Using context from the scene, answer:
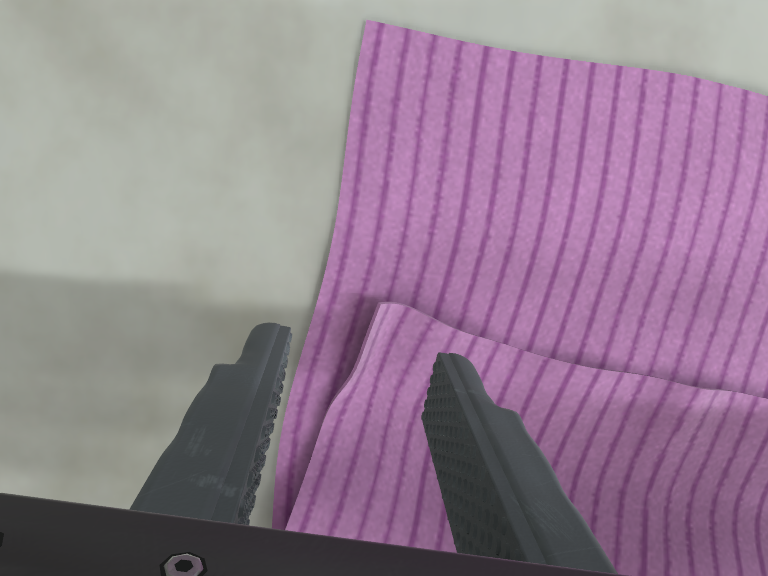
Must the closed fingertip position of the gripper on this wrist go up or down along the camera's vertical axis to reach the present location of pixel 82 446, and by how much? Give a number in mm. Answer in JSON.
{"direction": "down", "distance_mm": 36}

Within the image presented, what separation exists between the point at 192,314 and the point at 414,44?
0.138 meters

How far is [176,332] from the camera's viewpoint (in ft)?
0.766

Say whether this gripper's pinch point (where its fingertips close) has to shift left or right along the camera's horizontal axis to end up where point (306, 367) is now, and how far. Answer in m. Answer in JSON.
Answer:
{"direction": "left", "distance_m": 0.023}

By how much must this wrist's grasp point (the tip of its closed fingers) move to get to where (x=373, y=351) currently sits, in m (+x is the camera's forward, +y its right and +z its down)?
(0.049, 0.004, -0.002)

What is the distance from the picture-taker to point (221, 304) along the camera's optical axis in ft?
0.769

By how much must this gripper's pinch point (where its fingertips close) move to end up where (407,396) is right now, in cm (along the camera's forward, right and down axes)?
(5.5, 1.7, 1.7)

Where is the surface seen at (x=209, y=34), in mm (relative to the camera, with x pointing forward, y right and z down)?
(226, -67, -97)

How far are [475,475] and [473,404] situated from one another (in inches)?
1.01

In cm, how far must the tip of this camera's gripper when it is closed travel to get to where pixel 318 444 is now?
6.5

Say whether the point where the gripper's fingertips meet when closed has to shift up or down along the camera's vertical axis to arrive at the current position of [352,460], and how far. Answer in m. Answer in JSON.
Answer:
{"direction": "down", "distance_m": 0.042}

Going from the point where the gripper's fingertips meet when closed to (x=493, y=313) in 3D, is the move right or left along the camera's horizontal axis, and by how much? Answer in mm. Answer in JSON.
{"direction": "right", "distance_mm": 53}

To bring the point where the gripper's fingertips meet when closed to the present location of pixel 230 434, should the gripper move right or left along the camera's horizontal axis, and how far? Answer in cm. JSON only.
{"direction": "left", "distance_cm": 2.1}

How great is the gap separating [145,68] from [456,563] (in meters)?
0.217

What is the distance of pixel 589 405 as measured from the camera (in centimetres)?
24.7

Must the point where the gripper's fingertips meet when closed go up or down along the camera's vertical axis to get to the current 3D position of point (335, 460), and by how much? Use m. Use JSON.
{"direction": "down", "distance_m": 0.041}

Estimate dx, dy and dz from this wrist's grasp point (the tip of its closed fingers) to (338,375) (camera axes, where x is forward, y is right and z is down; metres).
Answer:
(0.055, -0.010, 0.008)

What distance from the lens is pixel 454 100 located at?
235mm

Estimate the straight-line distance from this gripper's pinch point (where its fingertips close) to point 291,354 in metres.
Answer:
0.062

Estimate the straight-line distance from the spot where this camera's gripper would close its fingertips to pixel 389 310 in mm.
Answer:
48
